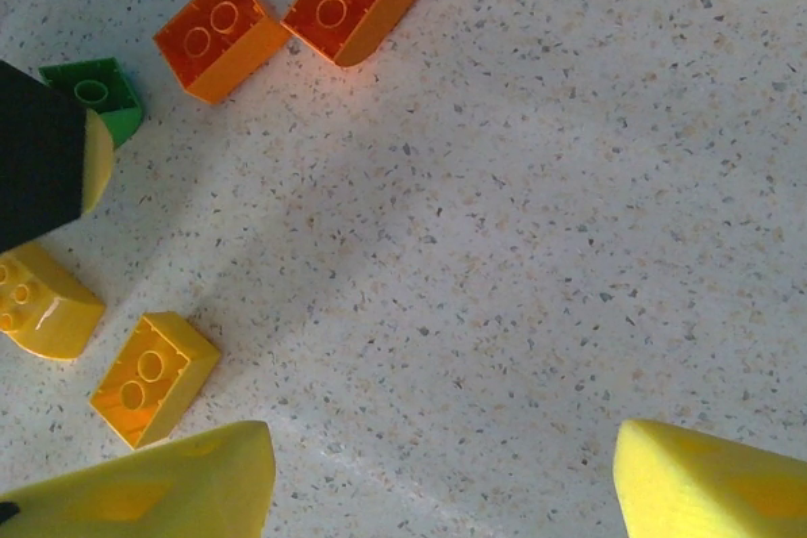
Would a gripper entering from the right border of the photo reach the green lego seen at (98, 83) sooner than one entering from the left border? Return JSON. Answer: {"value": "no"}
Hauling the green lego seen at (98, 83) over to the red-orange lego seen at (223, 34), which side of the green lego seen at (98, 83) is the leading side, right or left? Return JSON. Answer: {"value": "right"}
